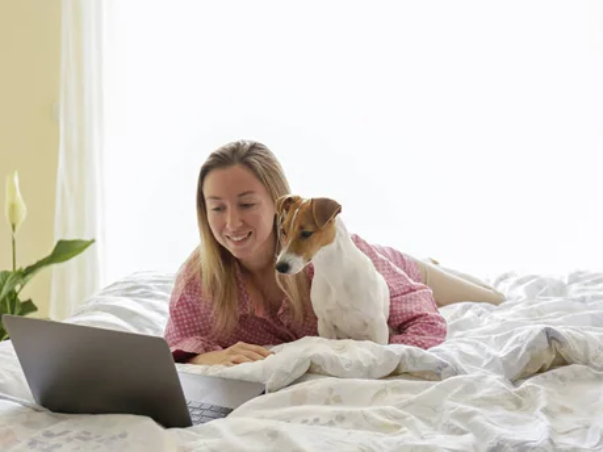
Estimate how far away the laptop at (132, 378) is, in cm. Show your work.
Opposite edges: (15, 353), (264, 390)
Real size ≈ 38.0 cm
Apparent size = √((264 − 15)² + (390 − 353)²) = 252 px
Focal length ≈ 760 px
Distance = focal length × real size / apparent size = 760 × 38.0 / 252 = 114.6 cm
